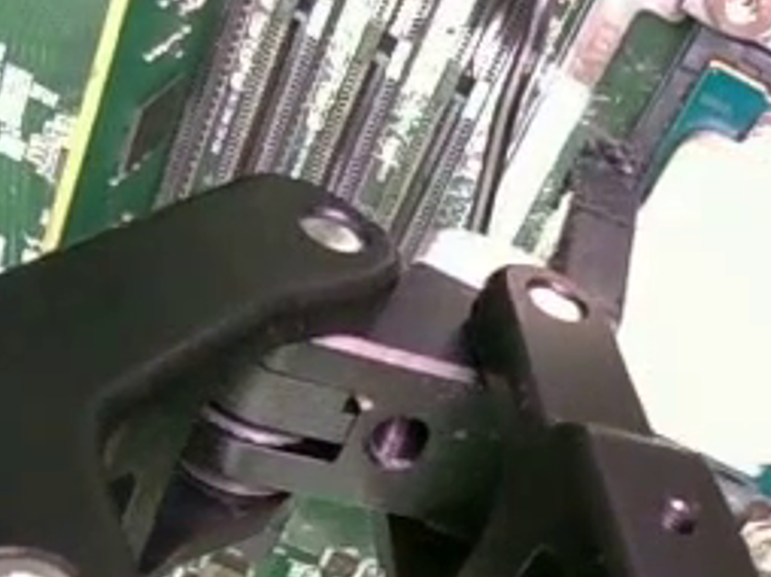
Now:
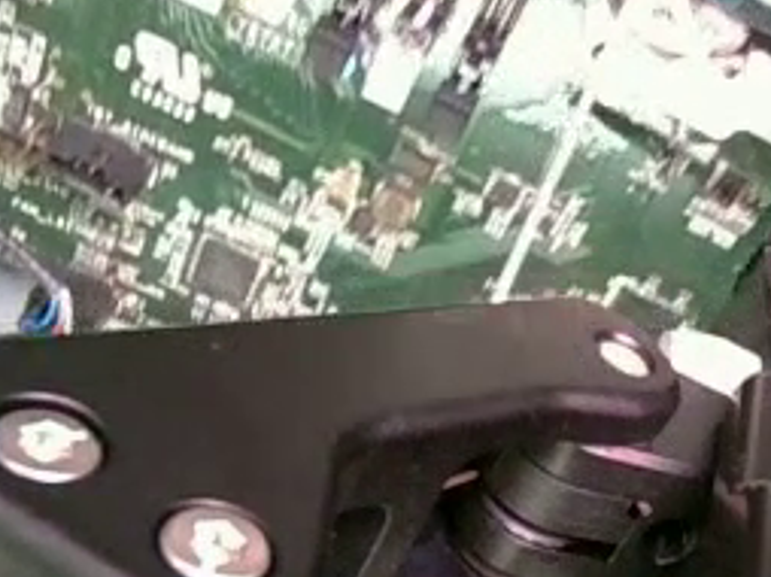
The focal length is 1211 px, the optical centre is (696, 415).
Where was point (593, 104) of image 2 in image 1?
hidden
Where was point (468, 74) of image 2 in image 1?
hidden
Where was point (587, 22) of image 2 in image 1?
hidden
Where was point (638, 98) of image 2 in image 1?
hidden
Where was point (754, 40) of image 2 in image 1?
hidden
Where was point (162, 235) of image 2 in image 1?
out of view
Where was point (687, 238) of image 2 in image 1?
out of view
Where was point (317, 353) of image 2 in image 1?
on the gripper
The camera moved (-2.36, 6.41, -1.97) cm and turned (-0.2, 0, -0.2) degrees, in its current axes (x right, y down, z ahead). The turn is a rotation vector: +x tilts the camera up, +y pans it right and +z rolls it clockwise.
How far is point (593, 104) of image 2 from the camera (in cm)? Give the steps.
Match in image 1: hidden, so can't triangulate
Depth by eye: about 20.8 cm
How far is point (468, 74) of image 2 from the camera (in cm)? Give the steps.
Match in image 1: hidden, so can't triangulate
Depth by eye: about 19.6 cm
